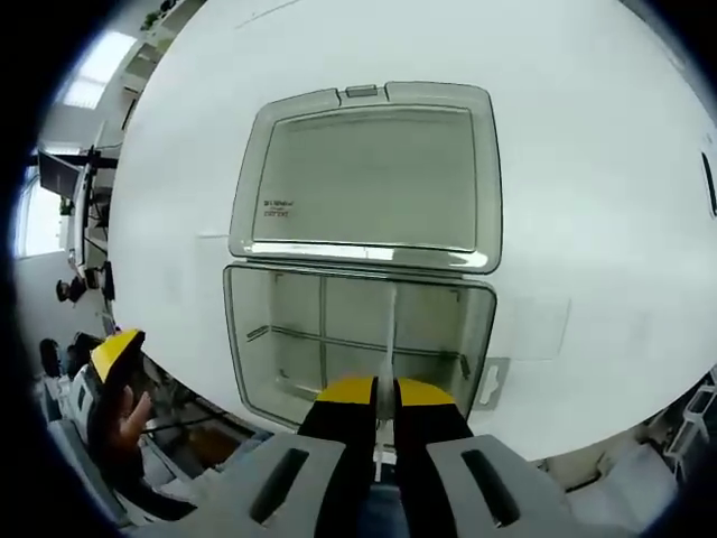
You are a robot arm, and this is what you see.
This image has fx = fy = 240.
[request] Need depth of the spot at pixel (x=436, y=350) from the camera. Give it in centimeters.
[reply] 15.7 centimeters.
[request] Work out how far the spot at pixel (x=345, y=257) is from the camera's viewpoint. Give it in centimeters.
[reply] 12.8 centimeters.
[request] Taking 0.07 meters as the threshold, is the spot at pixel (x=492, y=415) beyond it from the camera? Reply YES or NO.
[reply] YES.
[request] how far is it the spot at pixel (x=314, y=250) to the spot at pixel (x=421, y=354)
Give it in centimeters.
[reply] 10.3 centimeters.
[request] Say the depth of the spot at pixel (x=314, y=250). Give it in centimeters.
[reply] 13.5 centimeters.
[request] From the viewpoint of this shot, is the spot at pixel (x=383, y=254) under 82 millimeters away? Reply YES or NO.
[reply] NO.
